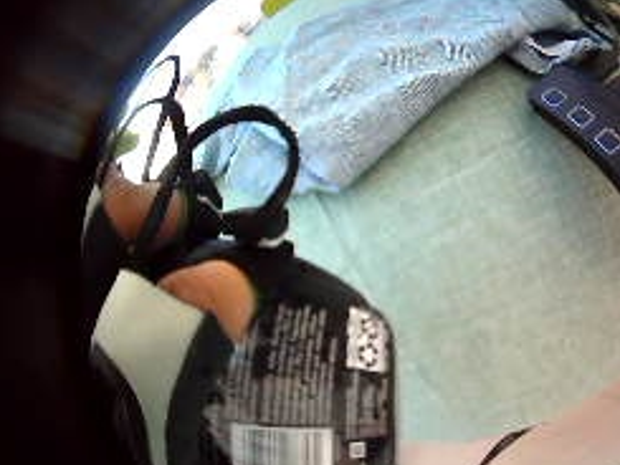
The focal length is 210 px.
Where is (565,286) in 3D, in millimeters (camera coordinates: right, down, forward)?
(134, 27, 46)

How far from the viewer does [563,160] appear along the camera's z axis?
4.6cm

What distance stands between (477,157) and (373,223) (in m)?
0.075

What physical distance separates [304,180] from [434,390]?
17.4cm

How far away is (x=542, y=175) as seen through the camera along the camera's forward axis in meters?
0.057

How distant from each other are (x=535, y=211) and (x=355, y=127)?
0.372 feet

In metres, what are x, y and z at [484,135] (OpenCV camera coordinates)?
(0.089, -0.062, 0.080)

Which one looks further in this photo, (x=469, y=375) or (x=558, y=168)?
(x=469, y=375)

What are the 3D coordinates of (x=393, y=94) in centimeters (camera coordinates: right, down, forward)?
(3.6, -7.9, 9.6)

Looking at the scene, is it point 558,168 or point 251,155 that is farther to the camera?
point 251,155

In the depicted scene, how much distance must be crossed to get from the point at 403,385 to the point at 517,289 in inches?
4.27

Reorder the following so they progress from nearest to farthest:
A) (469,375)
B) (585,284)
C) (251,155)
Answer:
(585,284)
(469,375)
(251,155)

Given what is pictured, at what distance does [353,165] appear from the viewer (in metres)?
0.124

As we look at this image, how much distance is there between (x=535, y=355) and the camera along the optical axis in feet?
0.179

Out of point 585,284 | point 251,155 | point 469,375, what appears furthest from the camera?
point 251,155

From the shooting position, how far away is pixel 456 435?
83mm

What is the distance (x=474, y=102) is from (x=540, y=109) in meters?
0.041

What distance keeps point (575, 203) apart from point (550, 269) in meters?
0.043

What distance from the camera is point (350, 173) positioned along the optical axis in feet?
0.415

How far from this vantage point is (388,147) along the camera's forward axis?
0.117m

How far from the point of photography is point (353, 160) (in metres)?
0.121

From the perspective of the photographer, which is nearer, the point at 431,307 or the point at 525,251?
the point at 525,251

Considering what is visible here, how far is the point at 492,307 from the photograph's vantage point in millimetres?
78
